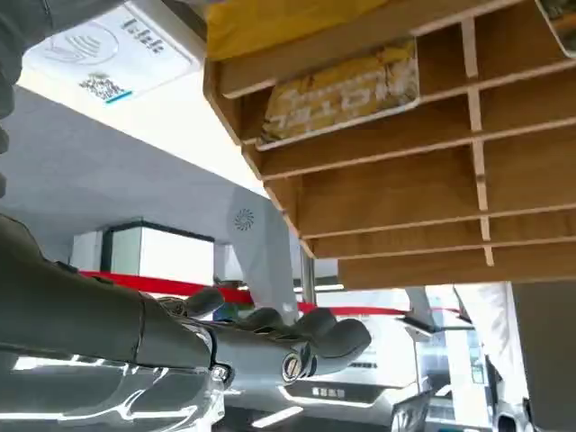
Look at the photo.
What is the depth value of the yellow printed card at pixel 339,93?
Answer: It's roughly 13 centimeters from the lens.
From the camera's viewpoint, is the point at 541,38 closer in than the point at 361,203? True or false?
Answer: True.
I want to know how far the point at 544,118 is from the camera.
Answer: Roughly 15 centimeters from the viewpoint.
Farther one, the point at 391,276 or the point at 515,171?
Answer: Farther: the point at 391,276
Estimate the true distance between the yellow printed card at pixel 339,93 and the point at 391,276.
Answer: 16 centimeters or so.
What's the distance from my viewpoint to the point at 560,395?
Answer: The point at 560,395 sits about 28 centimeters away.
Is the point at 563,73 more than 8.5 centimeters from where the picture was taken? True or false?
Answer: True.
